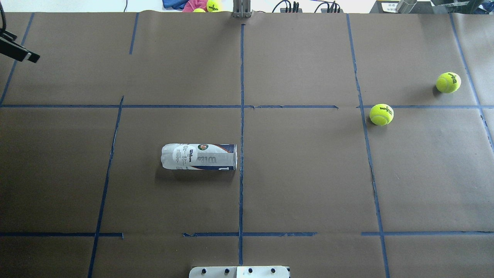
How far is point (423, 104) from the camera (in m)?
0.903
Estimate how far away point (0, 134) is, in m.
0.855
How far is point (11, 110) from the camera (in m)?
0.885
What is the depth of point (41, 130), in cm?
86.0
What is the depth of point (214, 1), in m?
1.122
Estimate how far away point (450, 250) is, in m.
0.746
